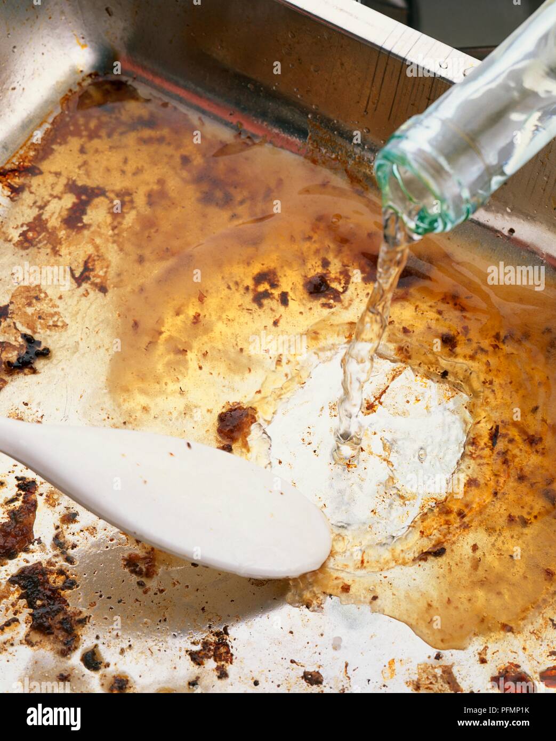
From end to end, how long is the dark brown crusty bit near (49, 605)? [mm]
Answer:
Approximately 29 mm.
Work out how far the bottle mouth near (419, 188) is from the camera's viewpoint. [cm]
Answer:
I'd estimate 28.6 cm.
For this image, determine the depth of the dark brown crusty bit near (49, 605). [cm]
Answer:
32.8 cm or so.
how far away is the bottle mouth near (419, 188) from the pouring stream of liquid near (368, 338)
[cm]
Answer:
About 6.0 cm apart.
